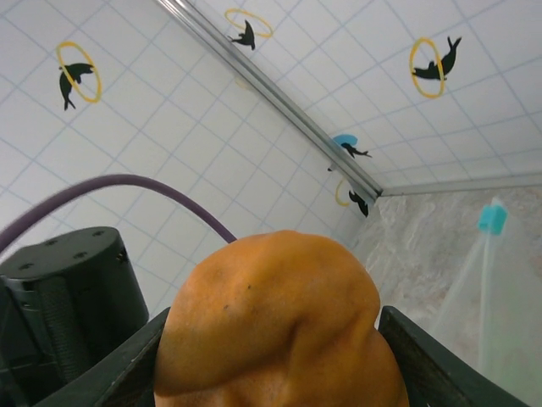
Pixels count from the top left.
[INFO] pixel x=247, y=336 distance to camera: 2.8 inches.
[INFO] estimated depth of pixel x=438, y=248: 23.0 inches.
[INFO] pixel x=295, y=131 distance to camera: 31.4 inches.
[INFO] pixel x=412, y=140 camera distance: 25.7 inches.
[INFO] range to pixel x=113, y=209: 24.6 inches.
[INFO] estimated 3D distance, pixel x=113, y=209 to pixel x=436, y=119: 24.0 inches.
